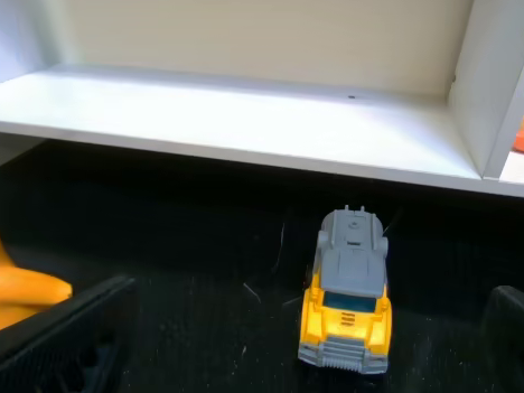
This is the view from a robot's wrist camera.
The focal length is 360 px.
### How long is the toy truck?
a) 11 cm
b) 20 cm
a

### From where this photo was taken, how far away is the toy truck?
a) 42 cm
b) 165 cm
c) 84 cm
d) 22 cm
d

